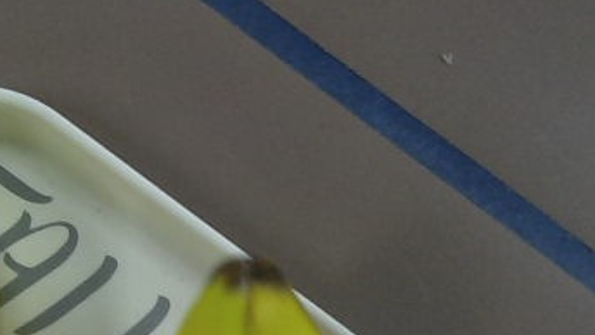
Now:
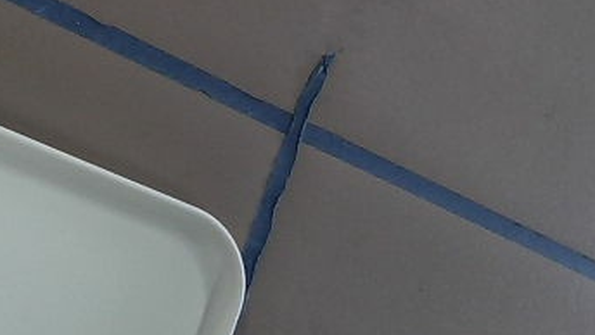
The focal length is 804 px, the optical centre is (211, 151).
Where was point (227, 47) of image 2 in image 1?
out of view
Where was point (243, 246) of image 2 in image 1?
out of view
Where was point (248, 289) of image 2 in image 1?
out of view
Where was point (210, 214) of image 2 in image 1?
out of view
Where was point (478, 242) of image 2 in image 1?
out of view
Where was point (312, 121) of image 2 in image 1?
out of view
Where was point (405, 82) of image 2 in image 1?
out of view
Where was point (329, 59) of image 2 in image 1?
out of view
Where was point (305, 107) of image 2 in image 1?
out of view
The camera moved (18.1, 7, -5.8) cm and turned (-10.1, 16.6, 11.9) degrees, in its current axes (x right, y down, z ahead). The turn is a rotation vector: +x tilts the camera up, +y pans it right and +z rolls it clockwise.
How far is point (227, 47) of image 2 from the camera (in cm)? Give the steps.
Same point in image 1: out of view, so can't triangulate
Estimated depth ≈ 35.7 cm
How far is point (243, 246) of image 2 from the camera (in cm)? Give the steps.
Same point in image 1: out of view, so can't triangulate
Estimated depth ≈ 35.7 cm
